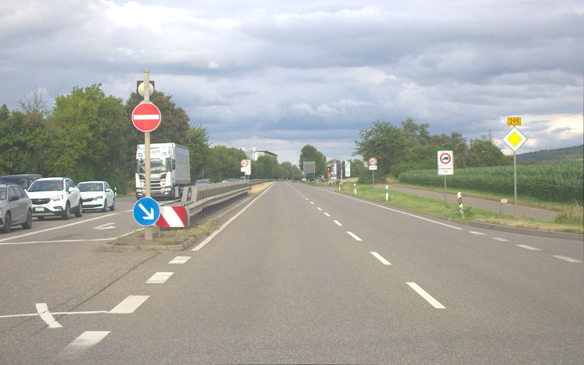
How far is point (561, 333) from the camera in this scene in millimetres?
10462

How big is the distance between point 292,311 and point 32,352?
11.9 feet

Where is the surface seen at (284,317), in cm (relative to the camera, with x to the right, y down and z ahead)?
(-6, 150, 1138)

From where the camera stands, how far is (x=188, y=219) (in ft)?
83.8

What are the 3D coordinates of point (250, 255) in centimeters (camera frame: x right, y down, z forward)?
(-75, 145, 1970)

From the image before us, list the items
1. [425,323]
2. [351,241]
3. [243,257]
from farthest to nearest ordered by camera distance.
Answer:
[351,241] → [243,257] → [425,323]

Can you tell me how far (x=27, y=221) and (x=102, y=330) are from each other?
2167cm

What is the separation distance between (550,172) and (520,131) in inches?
1223

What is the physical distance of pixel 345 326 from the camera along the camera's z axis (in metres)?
10.9

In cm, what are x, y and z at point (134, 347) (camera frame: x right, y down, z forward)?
(-142, 154, 956)

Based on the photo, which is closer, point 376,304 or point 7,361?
point 7,361

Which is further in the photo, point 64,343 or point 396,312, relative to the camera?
point 396,312

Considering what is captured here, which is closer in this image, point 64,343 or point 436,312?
point 64,343

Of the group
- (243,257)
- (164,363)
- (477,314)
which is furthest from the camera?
(243,257)

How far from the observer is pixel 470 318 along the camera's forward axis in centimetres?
1159

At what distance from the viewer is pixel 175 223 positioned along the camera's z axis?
2551 cm

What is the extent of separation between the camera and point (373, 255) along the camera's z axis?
2028cm

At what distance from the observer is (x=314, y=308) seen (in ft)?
40.2

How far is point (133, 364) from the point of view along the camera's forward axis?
28.2 ft

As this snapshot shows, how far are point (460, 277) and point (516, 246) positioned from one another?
292 inches

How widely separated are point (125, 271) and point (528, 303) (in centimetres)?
666

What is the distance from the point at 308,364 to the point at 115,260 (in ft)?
34.4

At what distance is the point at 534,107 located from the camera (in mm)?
32107
